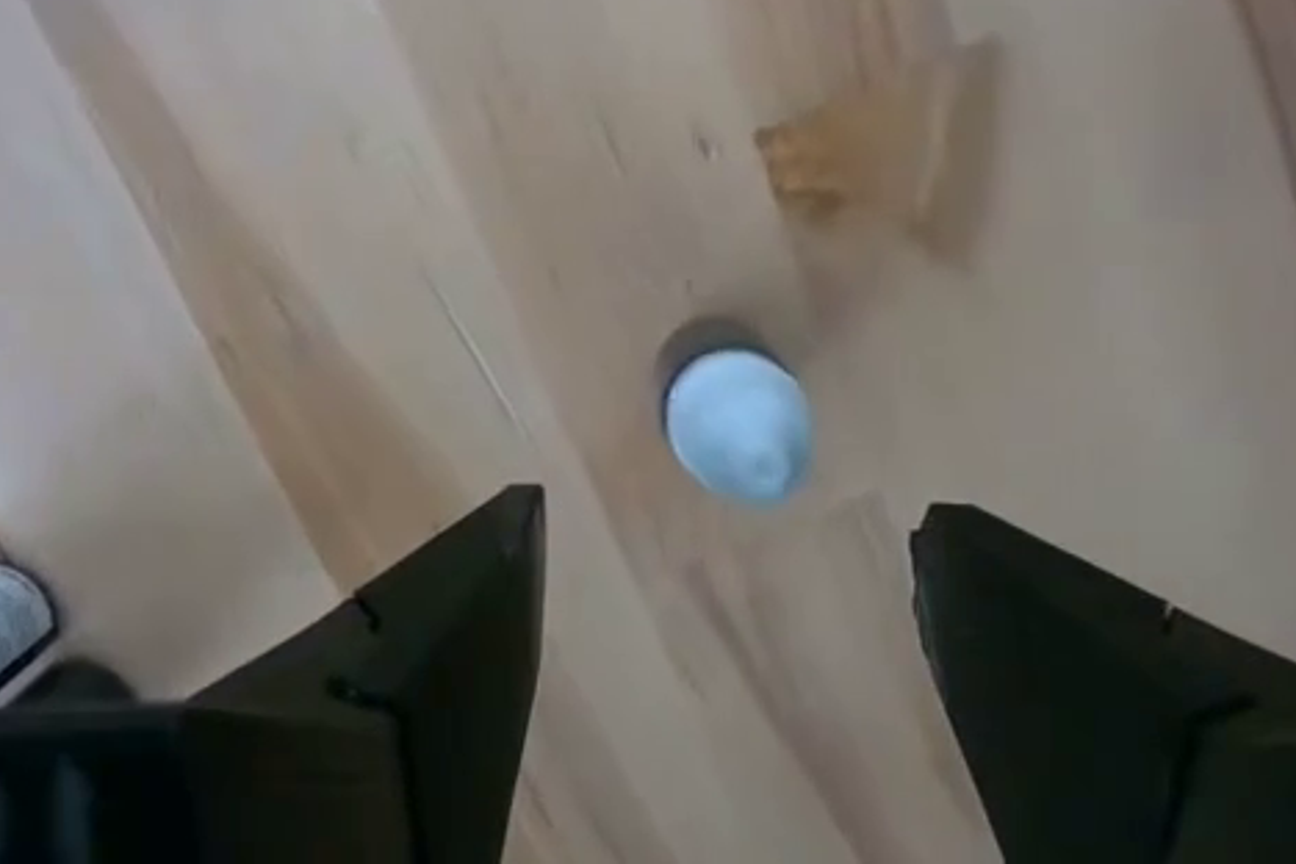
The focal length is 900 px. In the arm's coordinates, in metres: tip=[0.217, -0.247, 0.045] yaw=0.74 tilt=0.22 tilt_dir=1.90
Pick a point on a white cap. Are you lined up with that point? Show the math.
White cap: pixel (735, 425)
Spot straight below the gripper: (698, 454)
Error right in the image ~ -0.001 m
Error up in the image ~ 0.013 m
Image right, in the arm's axes = (cos(yaw), sin(yaw)) = (cos(0.74), sin(0.74)) = (0.738, 0.674)
Image up, in the arm's axes = (-sin(yaw), cos(yaw)) = (-0.674, 0.738)
Move = error right * image right + error up * image up = -0.001 * (0.738, 0.674) + 0.013 * (-0.674, 0.738) = (-0.010, 0.009) m
New position = tip + move = (0.217, -0.247) + (-0.010, 0.009) = (0.207, -0.238) m
Length of the move = sqrt((-0.010)**2 + 0.009**2) = 0.013 m
Lined up (within 0.02 m)? 0.013 < 0.02, so yes
